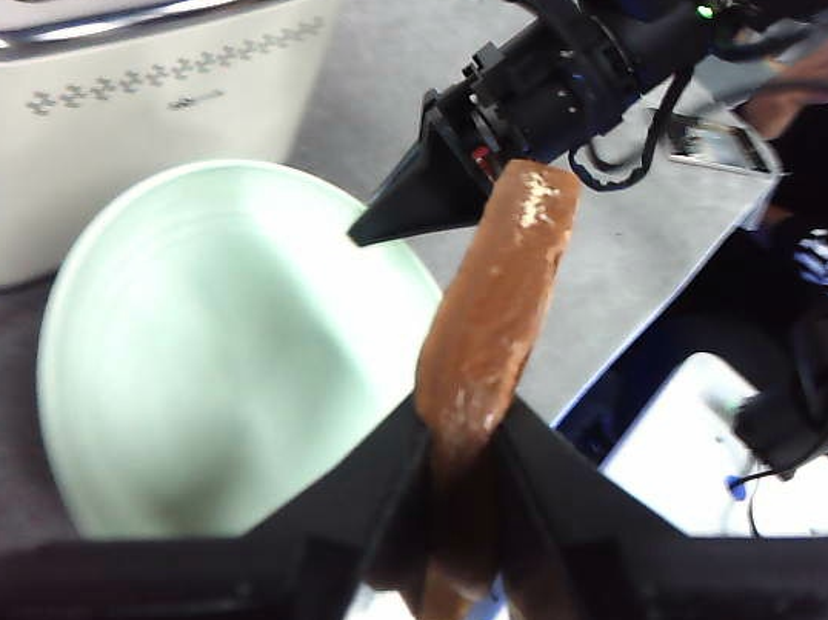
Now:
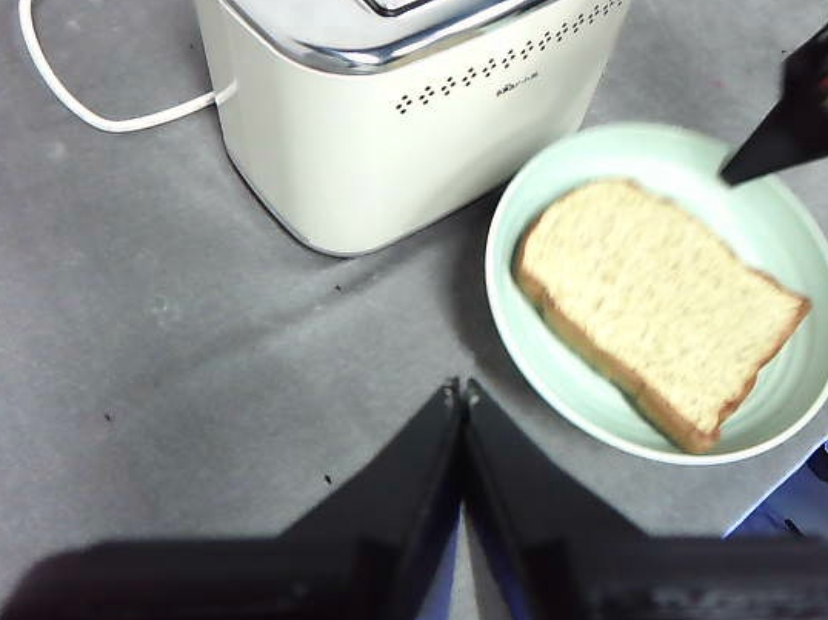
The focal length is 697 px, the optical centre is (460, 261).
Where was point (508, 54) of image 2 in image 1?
[179, 63]
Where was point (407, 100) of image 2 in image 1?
[45, 99]
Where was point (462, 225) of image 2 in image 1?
hidden
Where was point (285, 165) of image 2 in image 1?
out of view
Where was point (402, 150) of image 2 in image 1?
[48, 160]
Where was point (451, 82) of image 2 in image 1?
[104, 85]
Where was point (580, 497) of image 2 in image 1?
on the gripper
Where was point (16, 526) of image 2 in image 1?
out of view
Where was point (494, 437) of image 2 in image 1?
on the gripper
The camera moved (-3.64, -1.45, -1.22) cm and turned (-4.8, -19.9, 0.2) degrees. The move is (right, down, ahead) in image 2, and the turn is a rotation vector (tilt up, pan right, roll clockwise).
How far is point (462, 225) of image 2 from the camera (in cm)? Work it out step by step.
Match in image 1: hidden, so can't triangulate
Depth ≈ 48.3 cm
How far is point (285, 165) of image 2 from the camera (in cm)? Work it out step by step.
Match in image 1: out of view, so can't triangulate
Depth ≈ 38.2 cm
